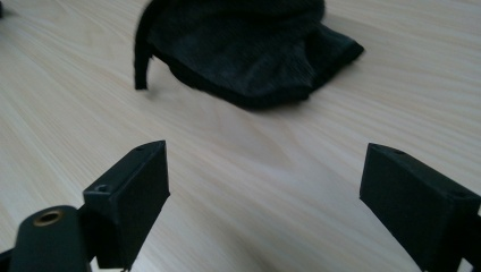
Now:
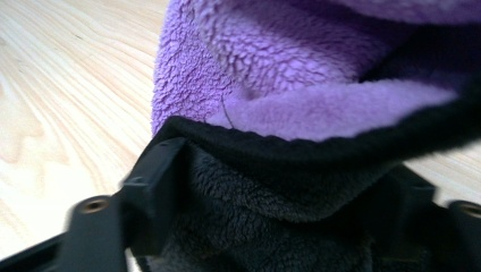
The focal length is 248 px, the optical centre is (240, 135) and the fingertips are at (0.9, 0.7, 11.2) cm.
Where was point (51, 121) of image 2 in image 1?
[106, 24]
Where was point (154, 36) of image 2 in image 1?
out of view
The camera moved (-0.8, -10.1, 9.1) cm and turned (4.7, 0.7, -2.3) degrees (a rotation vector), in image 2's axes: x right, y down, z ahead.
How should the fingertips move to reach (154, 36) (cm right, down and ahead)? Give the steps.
Same point in image 1: out of view, so can't triangulate
Estimated depth: about 25.8 cm
Right of the camera = (x - centre x) * depth / focal length = (154 - 240) * 25.8 / 248 = -8.9 cm
Down from the camera = (y - centre y) * depth / focal length = (36 - 135) * 25.8 / 248 = -10.3 cm
Offset = (right, down, depth) - fingertips = (-8.9, -10.3, 25.8) - (0.9, 0.7, 11.2) = (-9.8, -11.0, 14.6) cm
Between the fingers? no
